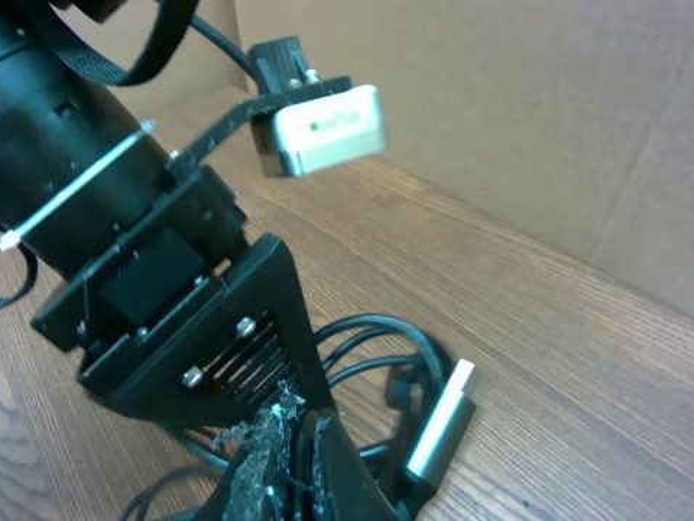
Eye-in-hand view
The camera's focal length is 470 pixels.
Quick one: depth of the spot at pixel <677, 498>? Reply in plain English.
I'd say 14.0 in.
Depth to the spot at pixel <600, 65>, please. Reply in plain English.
I'd say 16.7 in.
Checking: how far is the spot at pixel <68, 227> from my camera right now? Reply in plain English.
I'd estimate 5.1 in.
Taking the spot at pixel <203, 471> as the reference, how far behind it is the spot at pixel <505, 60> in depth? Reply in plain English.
That's about 4.4 in.
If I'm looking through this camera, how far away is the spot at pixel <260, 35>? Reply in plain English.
30.6 in.
